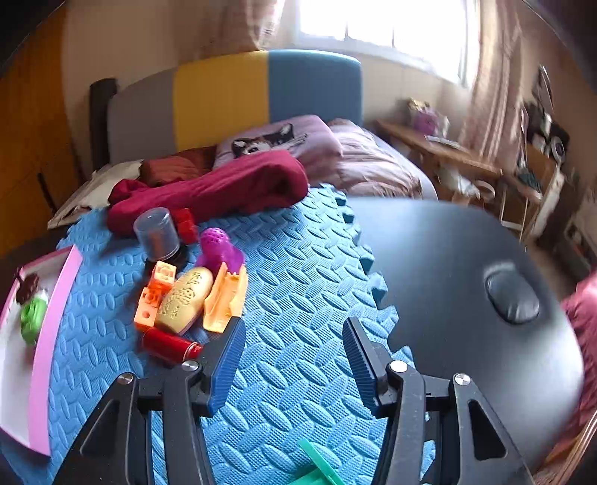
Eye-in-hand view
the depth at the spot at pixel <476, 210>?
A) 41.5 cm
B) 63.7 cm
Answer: A
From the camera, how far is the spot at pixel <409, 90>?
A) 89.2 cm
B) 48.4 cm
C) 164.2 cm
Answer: A
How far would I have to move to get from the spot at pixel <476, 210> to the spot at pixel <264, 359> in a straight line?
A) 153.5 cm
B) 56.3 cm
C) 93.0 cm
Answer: B
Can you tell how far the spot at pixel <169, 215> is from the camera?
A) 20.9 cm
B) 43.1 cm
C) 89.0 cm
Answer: A
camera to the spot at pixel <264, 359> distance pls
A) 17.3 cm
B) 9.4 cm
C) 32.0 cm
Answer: A
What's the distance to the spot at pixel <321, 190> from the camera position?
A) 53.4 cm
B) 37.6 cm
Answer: B
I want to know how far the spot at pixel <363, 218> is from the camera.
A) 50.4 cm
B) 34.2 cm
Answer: B
